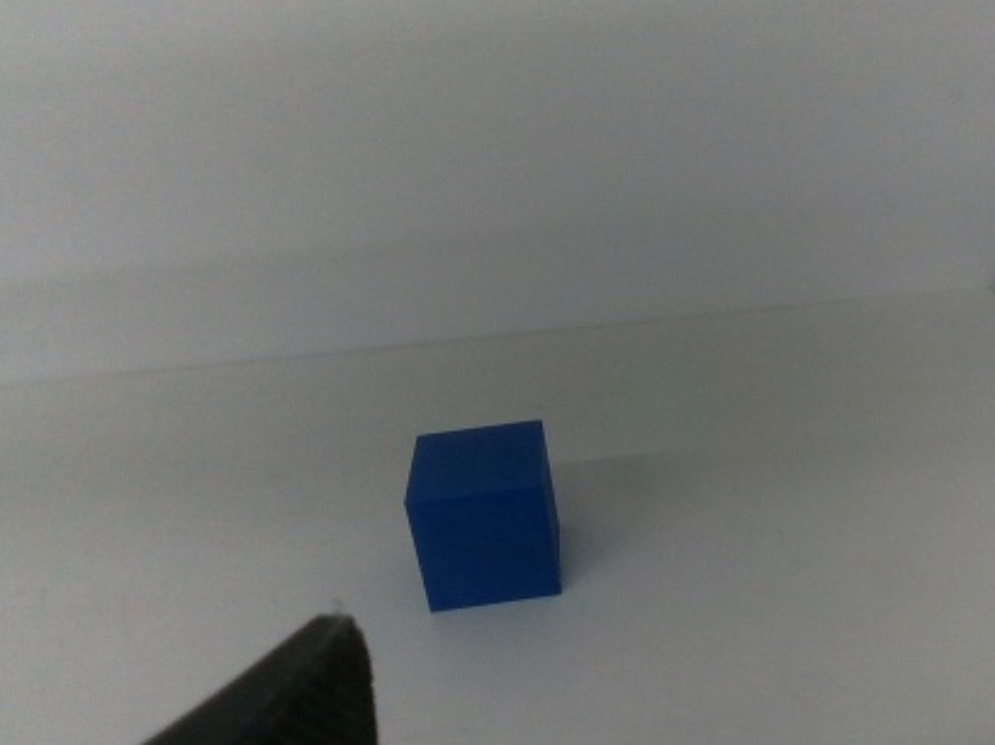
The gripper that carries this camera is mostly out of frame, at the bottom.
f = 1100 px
Laterally, the blue cube at 482,517 lies away from the gripper tips by 6.6 centimetres left.
Projected onto the approach axis, the distance from the fingertips to the blue cube at 482,517 comes to 25.7 centimetres.
